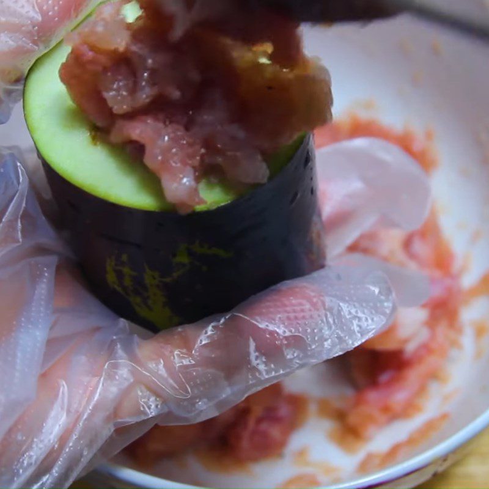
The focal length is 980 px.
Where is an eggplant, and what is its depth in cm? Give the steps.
Location: (158, 236)
Edges: (38, 153), (300, 275)
Apparent size = √((300 - 38)² + (275 - 153)²) = 289 px
Real size ≈ 6.8 cm
Depth = focal length · real size / apparent size = 980 · 6.8 / 289 = 23.1 cm
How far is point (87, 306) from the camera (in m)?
0.246
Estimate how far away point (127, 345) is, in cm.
23.7
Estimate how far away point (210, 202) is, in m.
0.218
